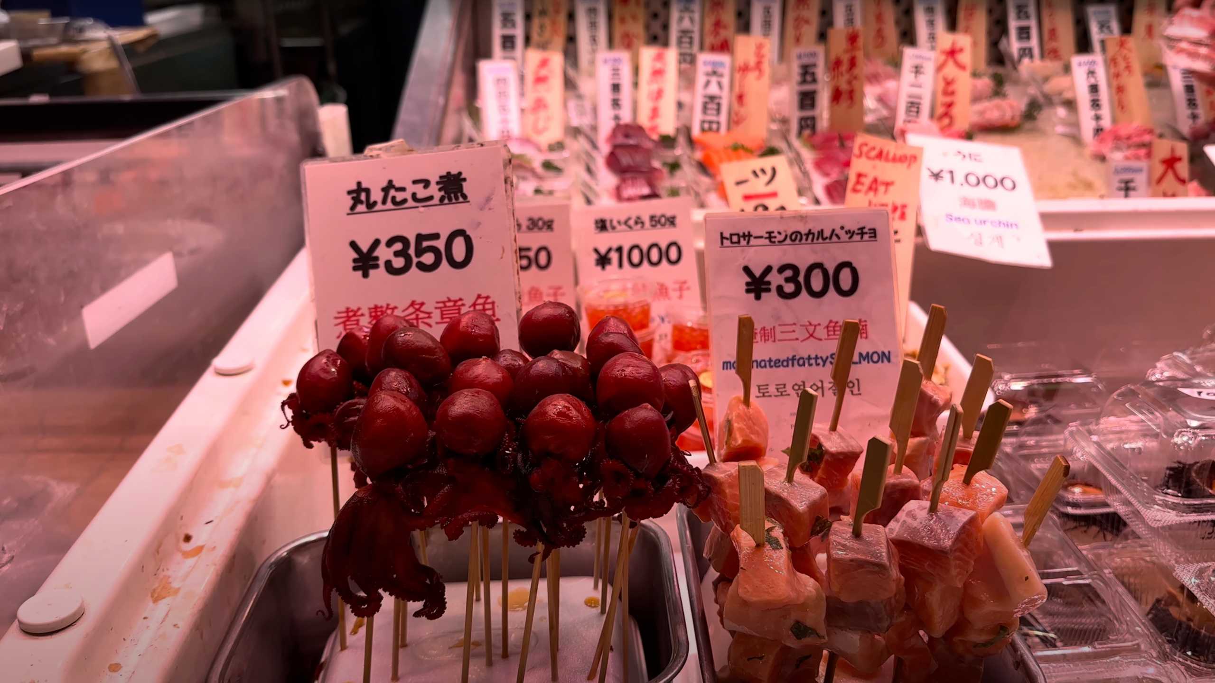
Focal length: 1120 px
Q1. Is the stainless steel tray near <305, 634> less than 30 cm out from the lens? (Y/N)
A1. N

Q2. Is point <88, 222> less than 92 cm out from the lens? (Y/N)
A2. Y

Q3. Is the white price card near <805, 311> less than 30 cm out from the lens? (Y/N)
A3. N

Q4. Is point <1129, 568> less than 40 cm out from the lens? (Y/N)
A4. N

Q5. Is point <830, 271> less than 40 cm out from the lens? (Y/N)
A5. N

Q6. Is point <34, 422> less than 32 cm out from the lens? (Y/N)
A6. N

